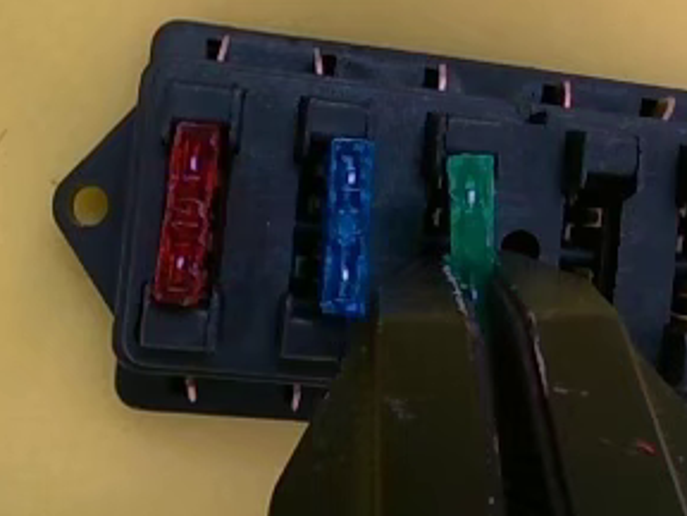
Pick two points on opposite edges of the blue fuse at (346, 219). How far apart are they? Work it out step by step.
Actual size ≈ 2.0 cm
Endpoints: (343, 316), (350, 139)
Size in the image = √((350 − 343)² + (316 − 139)²) = 177 px
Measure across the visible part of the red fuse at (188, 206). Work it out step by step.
Actual size ≈ 2.0 cm
Endpoints: (178, 307), (198, 124)
Size in the image = √((198 − 178)² + (307 − 124)²) = 184 px
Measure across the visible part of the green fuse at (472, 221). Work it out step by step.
Actual size ≈ 1.5 cm
Endpoints: (470, 153), (474, 287)
Size in the image = √((474 − 470)² + (287 − 153)²) = 134 px
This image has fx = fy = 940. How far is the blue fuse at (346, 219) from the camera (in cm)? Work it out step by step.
Depth = focal length × actual size ÷ size in the image = 940 × 2.0 ÷ 177 = 10.6 cm
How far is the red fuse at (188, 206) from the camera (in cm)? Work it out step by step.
Depth = focal length × actual size ÷ size in the image = 940 × 2.0 ÷ 184 = 10.2 cm
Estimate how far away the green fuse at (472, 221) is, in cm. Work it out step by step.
Depth = focal length × actual size ÷ size in the image = 940 × 1.5 ÷ 134 = 10.5 cm
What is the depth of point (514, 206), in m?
0.114
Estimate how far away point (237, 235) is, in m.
0.107
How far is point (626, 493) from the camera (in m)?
0.063
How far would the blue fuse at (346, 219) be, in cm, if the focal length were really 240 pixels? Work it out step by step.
Depth = focal length × actual size ÷ size in the image = 240 × 2.0 ÷ 177 = 2.7 cm
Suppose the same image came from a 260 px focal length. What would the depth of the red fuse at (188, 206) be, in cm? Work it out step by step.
Depth = focal length × actual size ÷ size in the image = 260 × 2.0 ÷ 184 = 2.8 cm
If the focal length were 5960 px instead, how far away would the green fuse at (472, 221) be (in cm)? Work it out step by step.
Depth = focal length × actual size ÷ size in the image = 5960 × 1.5 ÷ 134 = 66.7 cm
